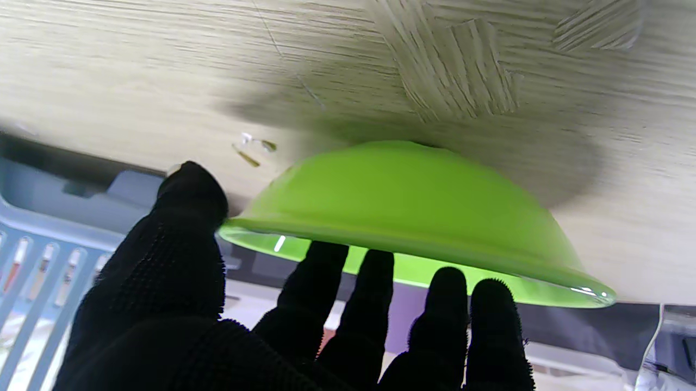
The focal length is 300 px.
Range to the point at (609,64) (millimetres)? Approx. 68 millimetres
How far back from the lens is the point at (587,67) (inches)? Approx. 2.7 inches
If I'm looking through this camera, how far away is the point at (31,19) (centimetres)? Approx. 9.2 centimetres
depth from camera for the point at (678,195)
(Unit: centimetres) Approx. 11.7 centimetres
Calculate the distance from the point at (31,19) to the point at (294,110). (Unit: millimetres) Approx. 87 millimetres
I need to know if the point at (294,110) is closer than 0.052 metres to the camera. No
